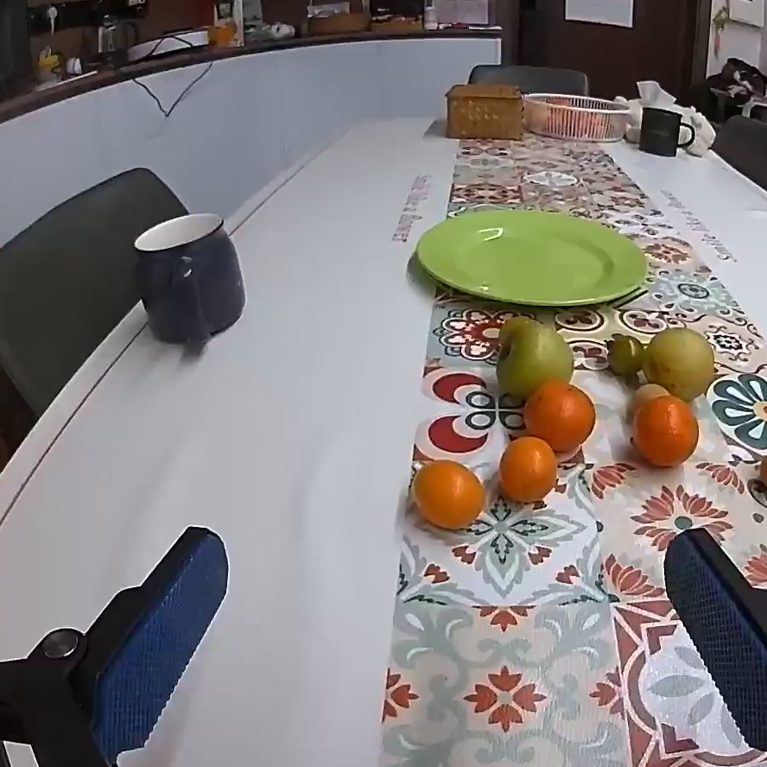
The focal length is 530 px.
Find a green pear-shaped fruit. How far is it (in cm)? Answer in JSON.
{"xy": [532, 357], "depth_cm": 30.9}
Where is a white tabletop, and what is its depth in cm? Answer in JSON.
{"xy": [297, 400], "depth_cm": 34.1}
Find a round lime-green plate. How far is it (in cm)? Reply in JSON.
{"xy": [532, 257], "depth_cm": 50.6}
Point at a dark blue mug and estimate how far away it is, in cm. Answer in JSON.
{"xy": [189, 290], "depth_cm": 34.7}
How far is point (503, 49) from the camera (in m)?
1.921
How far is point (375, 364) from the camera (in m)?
0.372
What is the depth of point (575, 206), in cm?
65.5
